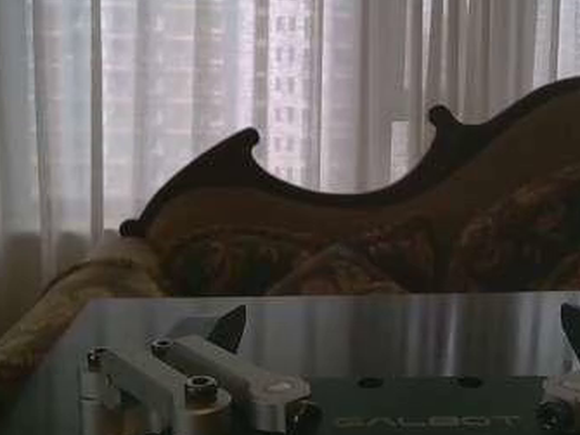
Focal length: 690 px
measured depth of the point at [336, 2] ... 2.42 metres
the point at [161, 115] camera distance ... 2.46 metres
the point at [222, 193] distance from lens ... 1.90 metres
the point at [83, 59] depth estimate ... 2.41 metres
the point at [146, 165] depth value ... 2.48 metres
